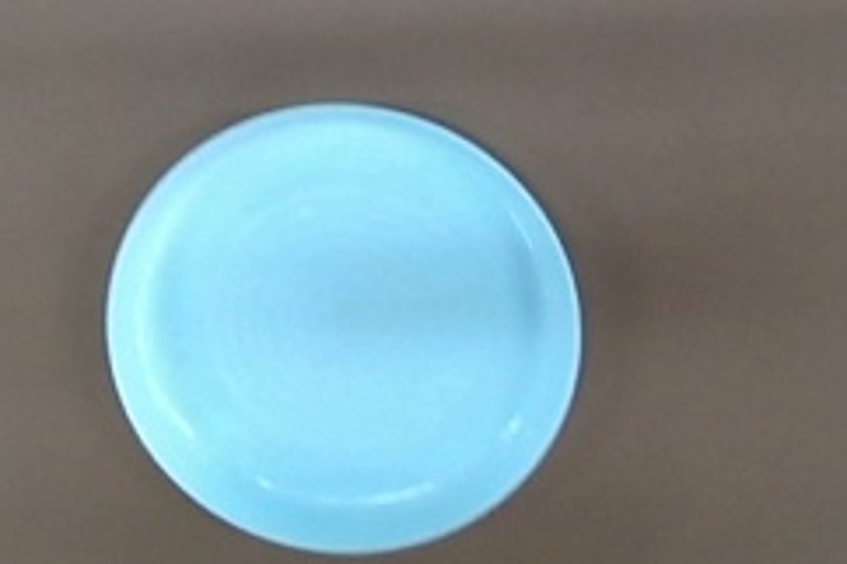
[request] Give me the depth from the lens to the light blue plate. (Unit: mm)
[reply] 538 millimetres
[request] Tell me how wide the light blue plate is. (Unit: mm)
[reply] 183 millimetres
